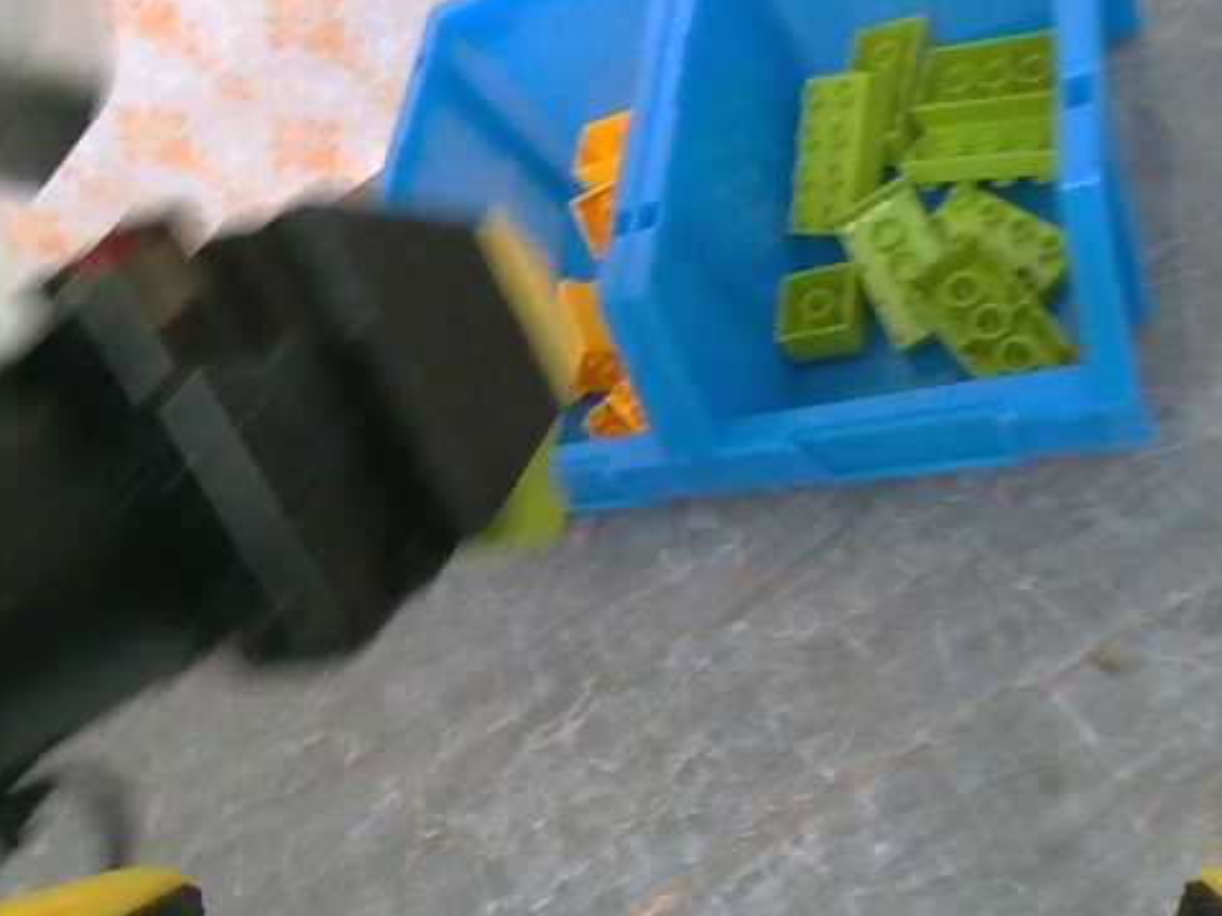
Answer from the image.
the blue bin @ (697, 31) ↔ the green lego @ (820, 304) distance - 11.3 cm
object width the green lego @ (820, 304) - 3.7 cm
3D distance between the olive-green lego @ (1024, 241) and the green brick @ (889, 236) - 5.3 cm
